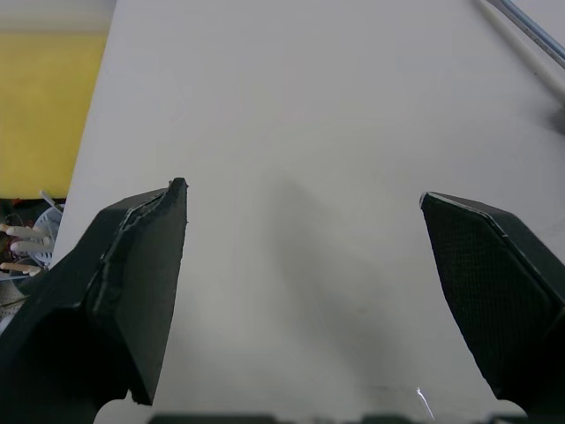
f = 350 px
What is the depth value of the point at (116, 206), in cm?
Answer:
around 7.4 cm
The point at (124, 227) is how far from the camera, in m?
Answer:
around 0.065 m
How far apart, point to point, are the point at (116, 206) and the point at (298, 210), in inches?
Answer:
around 3.3 in
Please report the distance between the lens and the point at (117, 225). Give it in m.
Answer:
around 0.066 m
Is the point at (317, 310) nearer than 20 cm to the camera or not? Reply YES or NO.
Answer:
YES
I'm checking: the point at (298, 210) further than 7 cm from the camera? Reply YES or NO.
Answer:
YES
